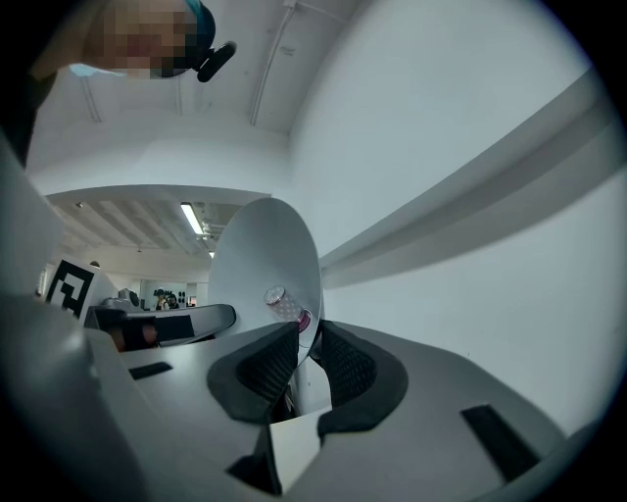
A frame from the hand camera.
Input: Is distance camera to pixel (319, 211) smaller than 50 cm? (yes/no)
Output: No.
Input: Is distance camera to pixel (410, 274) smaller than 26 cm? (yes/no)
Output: No.
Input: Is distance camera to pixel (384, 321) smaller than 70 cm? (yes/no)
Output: Yes.
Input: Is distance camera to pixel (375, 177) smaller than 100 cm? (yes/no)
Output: Yes.
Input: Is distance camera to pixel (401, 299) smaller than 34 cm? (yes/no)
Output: No.
